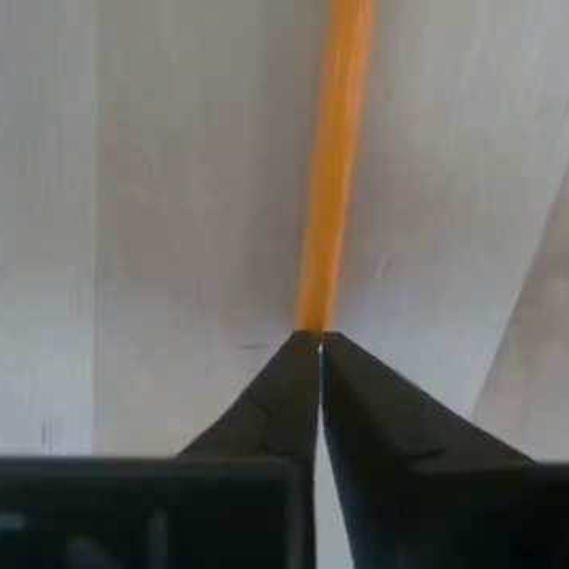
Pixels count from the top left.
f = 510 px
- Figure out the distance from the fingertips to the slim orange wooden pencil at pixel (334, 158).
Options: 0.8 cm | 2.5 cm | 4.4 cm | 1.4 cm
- 4.4 cm
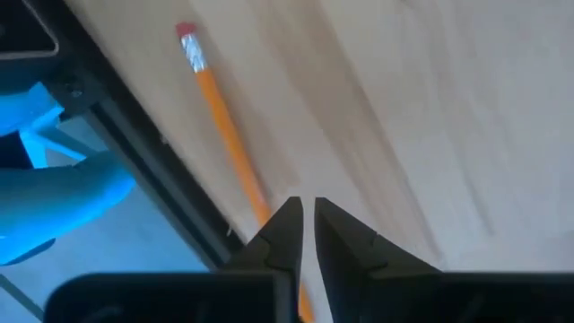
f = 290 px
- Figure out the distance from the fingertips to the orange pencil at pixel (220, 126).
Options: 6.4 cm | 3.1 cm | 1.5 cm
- 6.4 cm
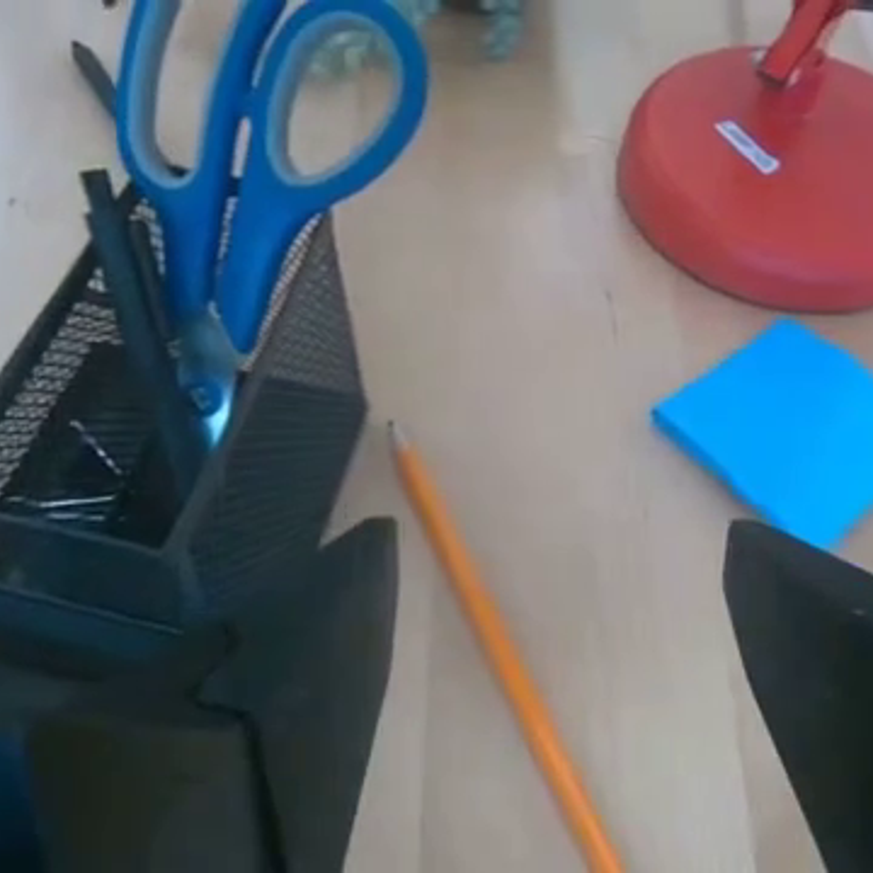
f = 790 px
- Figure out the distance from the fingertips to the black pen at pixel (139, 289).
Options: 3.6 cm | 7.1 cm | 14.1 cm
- 14.1 cm
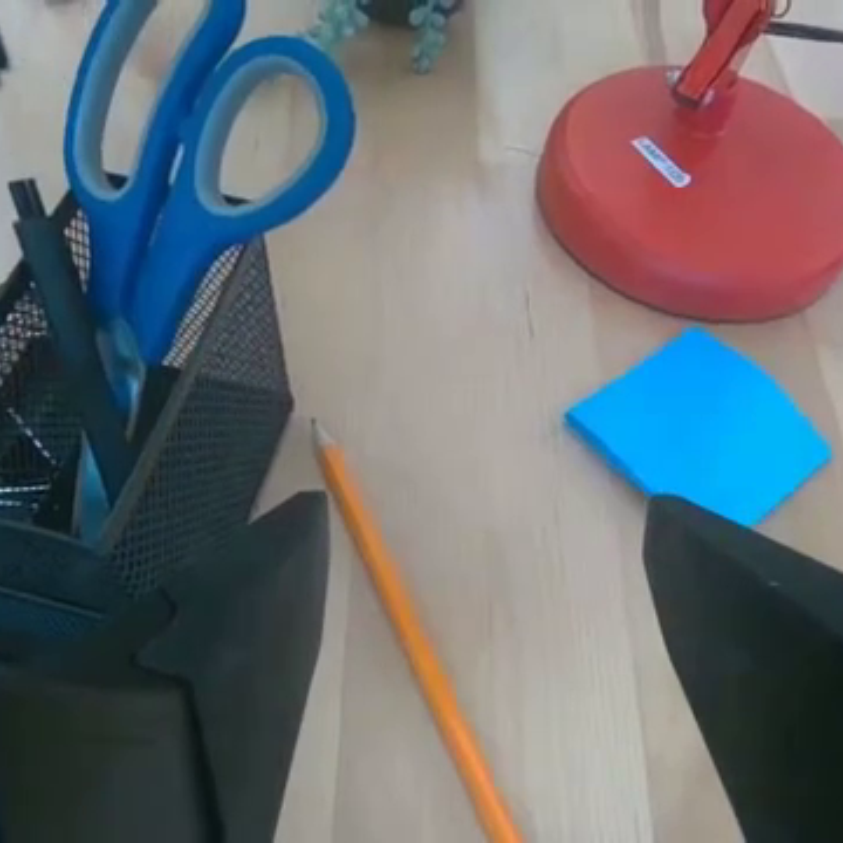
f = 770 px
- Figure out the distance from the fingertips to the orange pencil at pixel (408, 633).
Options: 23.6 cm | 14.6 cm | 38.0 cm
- 14.6 cm
